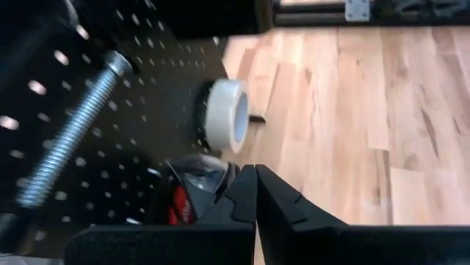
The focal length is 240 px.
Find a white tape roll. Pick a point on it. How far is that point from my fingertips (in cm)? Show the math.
Where the fingertips would meet: pixel (258, 176), depth ≈ 11.0 cm
White tape roll: pixel (225, 122), depth ≈ 32.5 cm
Ahead = object depth - fingertip depth = 32.5 - 11.0 = 21.5 cm
Right of the fingertips ≈ -2.5 cm
Down from the fingertips ≈ -3.6 cm
Distance = √(ahead² + right² + down²) = √(21.5² + (-2.5)² + (-3.6)²) = 21.9 cm
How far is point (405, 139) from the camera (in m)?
0.400
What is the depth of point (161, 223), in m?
0.240
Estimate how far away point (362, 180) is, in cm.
37.9
